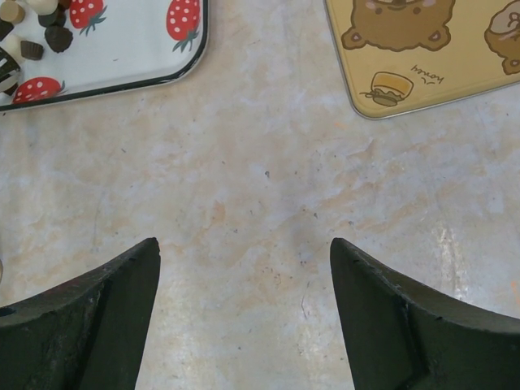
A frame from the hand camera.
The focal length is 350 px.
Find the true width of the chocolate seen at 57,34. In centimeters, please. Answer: Around 3 centimeters, I'd say.
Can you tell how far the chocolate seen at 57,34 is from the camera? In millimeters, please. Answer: I'd say 391 millimeters.
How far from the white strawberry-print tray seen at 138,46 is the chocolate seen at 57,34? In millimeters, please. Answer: About 104 millimeters apart.
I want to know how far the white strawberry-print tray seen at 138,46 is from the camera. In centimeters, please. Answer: Roughly 37 centimeters.
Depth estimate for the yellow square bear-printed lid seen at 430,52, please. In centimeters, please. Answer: Depth: 28 centimeters.
